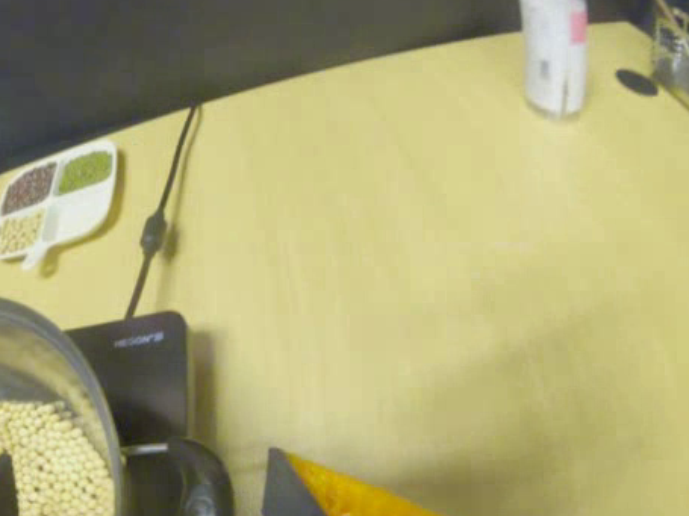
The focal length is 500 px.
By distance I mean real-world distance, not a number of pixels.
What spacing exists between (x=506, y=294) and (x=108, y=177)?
1.016 ft

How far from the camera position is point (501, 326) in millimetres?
220

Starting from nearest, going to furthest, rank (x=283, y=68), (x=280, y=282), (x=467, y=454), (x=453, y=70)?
1. (x=467, y=454)
2. (x=280, y=282)
3. (x=453, y=70)
4. (x=283, y=68)

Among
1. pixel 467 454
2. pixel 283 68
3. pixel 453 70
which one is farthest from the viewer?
pixel 283 68

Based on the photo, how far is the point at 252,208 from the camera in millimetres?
299

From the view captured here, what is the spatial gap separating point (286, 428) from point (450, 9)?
1.675 feet

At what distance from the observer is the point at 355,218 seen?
27.7cm

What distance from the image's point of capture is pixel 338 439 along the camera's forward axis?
199 millimetres

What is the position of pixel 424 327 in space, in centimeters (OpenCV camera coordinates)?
(4.0, 3.6, 22.7)

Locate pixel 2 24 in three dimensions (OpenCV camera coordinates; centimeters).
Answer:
(-32.7, -29.4, 36.3)

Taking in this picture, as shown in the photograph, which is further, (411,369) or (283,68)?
(283,68)

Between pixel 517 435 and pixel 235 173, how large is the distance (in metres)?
0.253

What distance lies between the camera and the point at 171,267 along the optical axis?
0.280 meters

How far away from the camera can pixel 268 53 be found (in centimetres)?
49.2

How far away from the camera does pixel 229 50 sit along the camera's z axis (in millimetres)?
480

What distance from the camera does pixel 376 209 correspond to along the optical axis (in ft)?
0.915

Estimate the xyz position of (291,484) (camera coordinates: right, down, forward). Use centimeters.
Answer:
(-0.9, 7.0, 12.1)

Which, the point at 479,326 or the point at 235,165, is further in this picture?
the point at 235,165

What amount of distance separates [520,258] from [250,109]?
0.248m

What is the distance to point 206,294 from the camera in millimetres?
262

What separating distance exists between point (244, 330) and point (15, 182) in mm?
344

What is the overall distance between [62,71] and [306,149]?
0.335 metres

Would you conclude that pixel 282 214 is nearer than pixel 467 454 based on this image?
No
